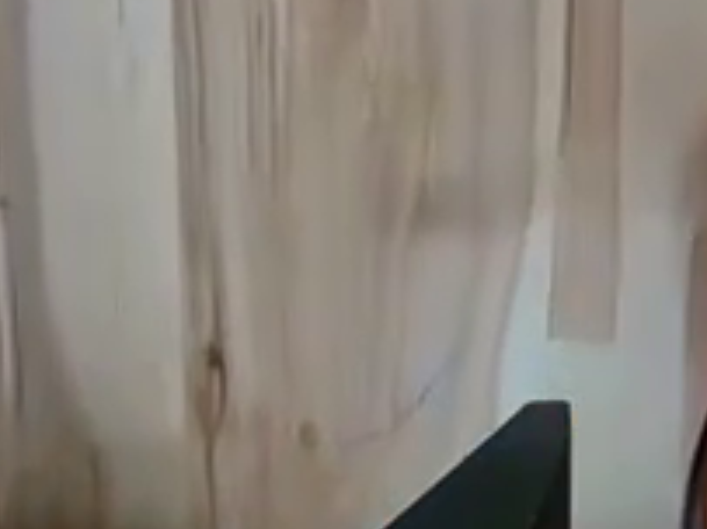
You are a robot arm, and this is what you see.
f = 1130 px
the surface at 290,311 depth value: 0.28 m
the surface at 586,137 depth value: 0.26 m
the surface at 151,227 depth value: 0.28 m
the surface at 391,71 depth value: 0.26 m
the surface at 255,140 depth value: 0.27 m
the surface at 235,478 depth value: 0.30 m
